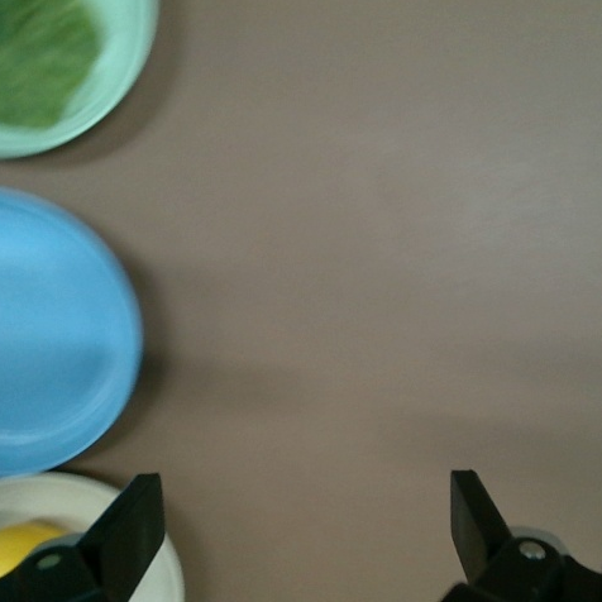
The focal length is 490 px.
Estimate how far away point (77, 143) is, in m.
0.33
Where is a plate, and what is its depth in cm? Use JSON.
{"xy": [38, 320], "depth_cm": 34.4}
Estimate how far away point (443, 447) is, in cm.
38.6
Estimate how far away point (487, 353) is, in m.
0.38
